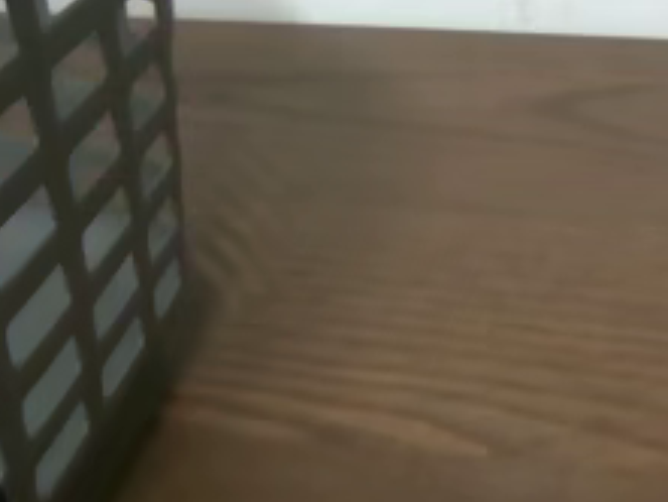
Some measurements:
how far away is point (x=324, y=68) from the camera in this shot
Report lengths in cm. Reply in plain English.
Along the camera's viewing axis, point (x=324, y=68) is 56.8 cm out.
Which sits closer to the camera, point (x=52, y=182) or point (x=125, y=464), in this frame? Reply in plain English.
Measured from the camera, the closer of point (x=52, y=182) and point (x=125, y=464) is point (x=52, y=182).
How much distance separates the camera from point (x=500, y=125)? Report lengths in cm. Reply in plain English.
Seen from the camera, point (x=500, y=125) lies at a depth of 49.7 cm.
